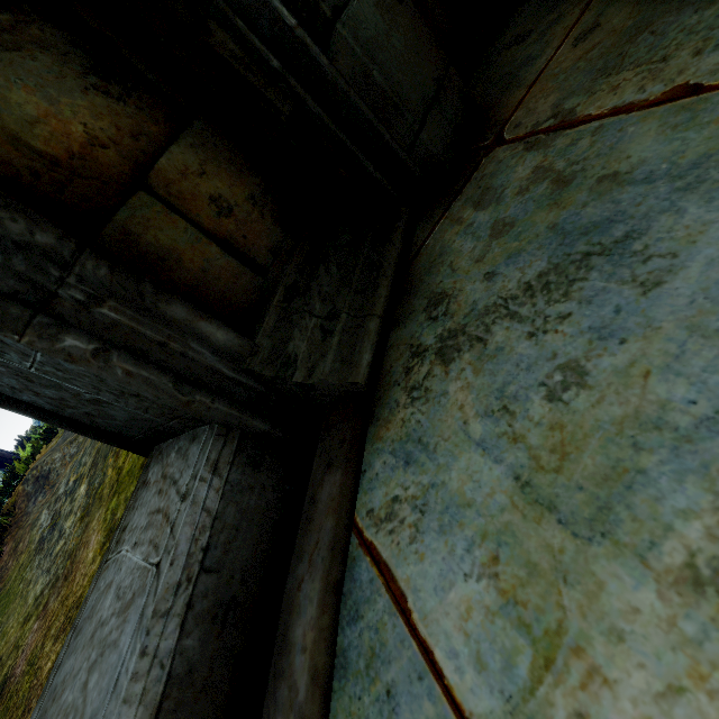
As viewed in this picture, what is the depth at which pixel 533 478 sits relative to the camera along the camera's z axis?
1.89 feet

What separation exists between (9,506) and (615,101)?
8.83 meters

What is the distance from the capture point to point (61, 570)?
3.26 metres

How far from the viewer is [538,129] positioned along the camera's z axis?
1029 mm

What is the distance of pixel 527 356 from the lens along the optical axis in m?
0.69

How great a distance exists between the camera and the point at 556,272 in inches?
29.1

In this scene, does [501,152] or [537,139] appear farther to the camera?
[501,152]

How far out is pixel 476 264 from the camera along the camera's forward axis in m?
0.94

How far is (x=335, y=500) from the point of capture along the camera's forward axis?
2.77 ft

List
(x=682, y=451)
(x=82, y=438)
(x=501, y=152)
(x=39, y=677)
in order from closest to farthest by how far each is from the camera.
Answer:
1. (x=682, y=451)
2. (x=501, y=152)
3. (x=39, y=677)
4. (x=82, y=438)

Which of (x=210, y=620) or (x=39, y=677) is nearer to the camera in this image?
(x=210, y=620)

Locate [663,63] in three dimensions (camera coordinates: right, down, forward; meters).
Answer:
(0.68, -0.66, 0.81)

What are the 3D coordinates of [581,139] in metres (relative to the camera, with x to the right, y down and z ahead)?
(0.54, -0.54, 0.88)

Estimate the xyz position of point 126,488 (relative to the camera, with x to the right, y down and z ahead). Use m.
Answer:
(-1.86, 1.02, 2.86)

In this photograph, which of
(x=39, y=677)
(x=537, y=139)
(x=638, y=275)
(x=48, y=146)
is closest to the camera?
(x=638, y=275)

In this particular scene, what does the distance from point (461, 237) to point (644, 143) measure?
0.43 meters

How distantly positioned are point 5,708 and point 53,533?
6.52ft

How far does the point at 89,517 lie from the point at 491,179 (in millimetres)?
4171

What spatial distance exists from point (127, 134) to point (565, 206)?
3.59 feet

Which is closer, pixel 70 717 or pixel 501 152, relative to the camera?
pixel 70 717

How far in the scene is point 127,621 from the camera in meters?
0.79

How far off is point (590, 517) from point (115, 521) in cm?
329

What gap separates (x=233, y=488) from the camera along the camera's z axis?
2.93ft
